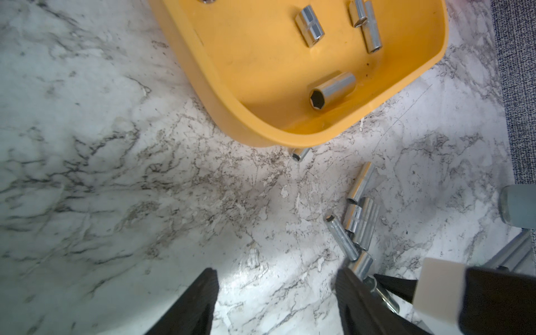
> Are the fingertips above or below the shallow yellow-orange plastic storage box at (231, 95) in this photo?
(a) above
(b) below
b
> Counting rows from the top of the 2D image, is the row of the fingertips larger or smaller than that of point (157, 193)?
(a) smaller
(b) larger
b
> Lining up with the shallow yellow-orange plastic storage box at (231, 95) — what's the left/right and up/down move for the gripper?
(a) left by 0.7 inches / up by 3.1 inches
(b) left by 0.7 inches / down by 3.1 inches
a
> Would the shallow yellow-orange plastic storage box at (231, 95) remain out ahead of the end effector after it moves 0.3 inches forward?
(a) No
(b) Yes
b
